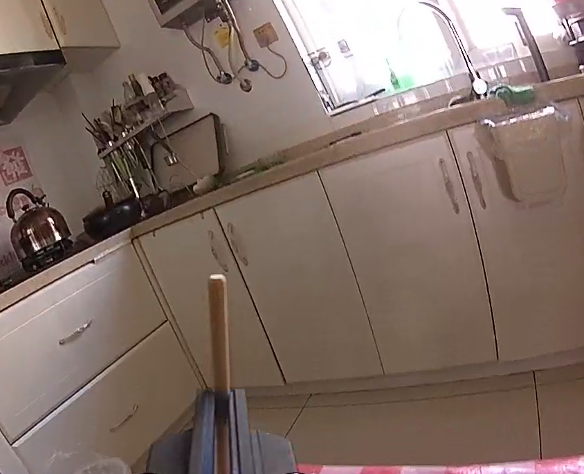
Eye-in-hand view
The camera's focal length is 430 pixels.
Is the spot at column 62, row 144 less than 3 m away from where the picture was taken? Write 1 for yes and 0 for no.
1
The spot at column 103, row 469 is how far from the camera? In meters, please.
0.95 m
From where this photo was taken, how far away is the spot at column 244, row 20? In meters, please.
1.62 m
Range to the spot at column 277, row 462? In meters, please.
0.09 m
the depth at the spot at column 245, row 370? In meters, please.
1.52 m
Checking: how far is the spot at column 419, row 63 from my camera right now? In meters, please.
1.49 m
